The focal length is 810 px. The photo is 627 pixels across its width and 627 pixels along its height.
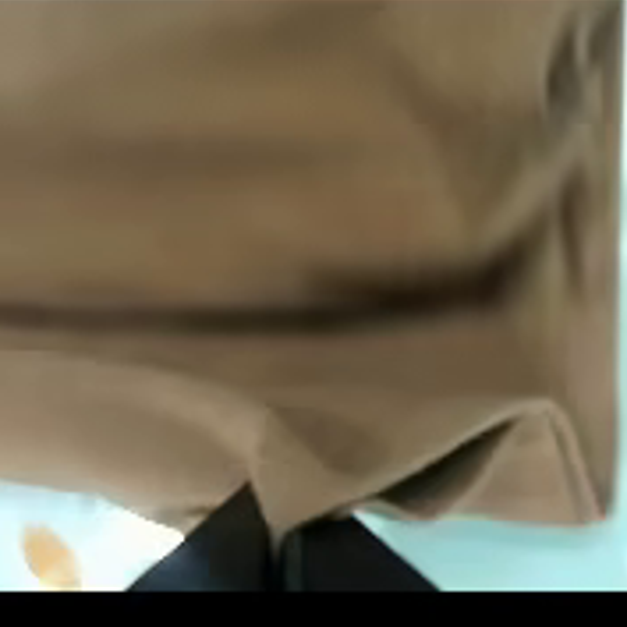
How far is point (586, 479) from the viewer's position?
25.5 centimetres

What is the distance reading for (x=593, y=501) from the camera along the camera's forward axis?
25.6cm

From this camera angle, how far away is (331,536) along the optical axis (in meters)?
0.152

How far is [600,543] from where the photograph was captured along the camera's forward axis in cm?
25.7

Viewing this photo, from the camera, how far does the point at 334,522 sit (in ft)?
0.522
